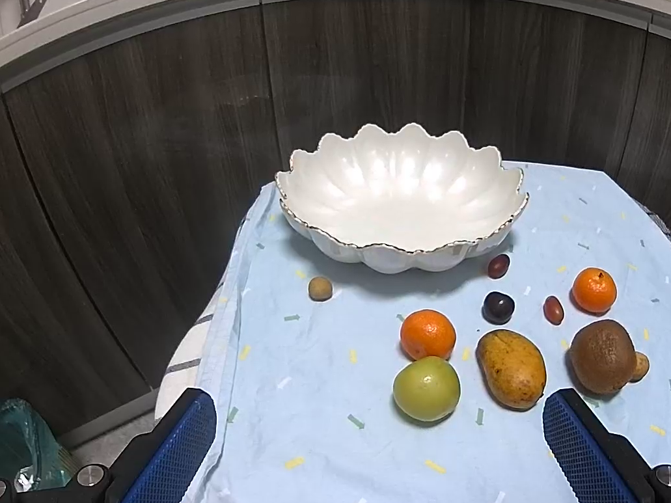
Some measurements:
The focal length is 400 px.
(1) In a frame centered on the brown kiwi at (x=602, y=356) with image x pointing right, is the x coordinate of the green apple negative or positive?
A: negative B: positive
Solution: A
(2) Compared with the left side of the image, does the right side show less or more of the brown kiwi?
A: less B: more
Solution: B
